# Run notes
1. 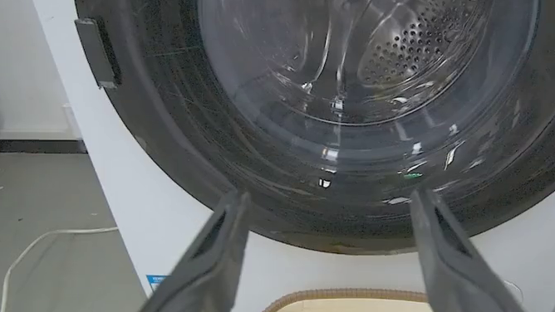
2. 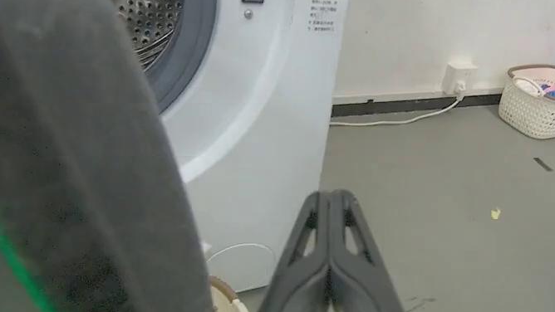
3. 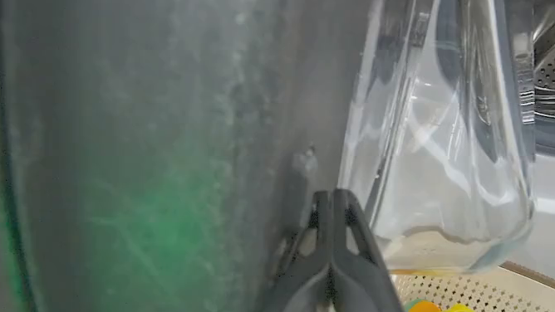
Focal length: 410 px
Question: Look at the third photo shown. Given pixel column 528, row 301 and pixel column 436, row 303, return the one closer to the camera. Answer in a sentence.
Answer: When pixel column 528, row 301 and pixel column 436, row 303 are compared by distance to the camera, the closer is pixel column 528, row 301.

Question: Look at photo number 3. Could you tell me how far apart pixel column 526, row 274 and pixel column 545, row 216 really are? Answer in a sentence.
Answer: The distance separating pixel column 526, row 274 and pixel column 545, row 216 is roughly 9.1 cm.

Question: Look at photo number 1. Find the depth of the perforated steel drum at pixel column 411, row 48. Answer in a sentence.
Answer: The perforated steel drum at pixel column 411, row 48 sits 40.4 cm from the camera.

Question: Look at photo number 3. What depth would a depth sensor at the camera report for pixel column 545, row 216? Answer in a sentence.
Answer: Along the camera's viewing axis, pixel column 545, row 216 is 49.2 cm out.

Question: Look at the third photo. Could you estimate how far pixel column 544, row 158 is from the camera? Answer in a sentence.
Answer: The distance from the camera to pixel column 544, row 158 comes out to 47.7 cm.

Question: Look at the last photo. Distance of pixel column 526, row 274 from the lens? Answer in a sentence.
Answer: The image puts pixel column 526, row 274 at a depth of 51.7 cm.

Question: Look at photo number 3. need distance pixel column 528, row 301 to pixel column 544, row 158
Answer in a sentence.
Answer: The real-world distance between pixel column 528, row 301 and pixel column 544, row 158 is approximately 21.3 cm.

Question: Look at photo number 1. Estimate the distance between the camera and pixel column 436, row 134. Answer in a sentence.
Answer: Seen from the camera, pixel column 436, row 134 lies at a depth of 42.7 cm.

